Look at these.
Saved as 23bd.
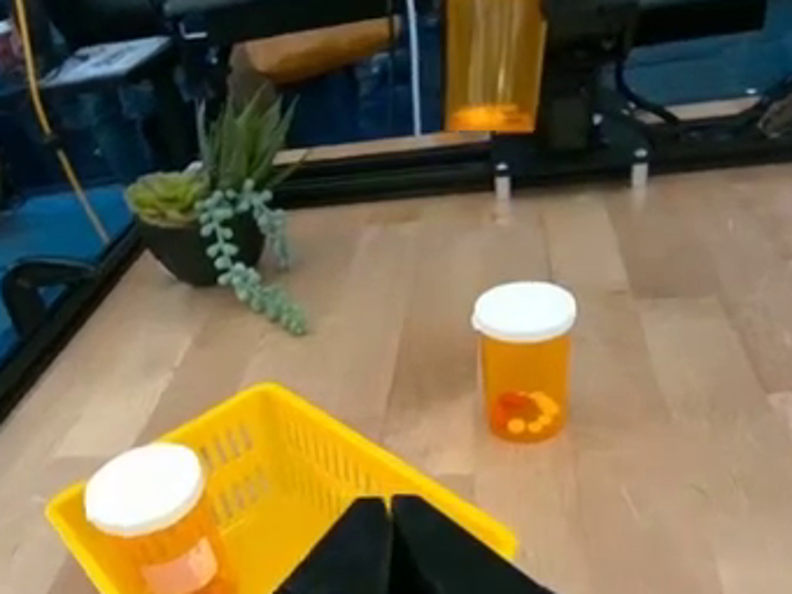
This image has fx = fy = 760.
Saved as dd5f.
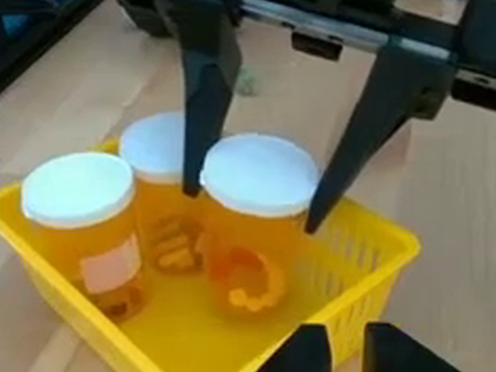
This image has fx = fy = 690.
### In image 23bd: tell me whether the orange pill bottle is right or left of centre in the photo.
right

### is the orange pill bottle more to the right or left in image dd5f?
left

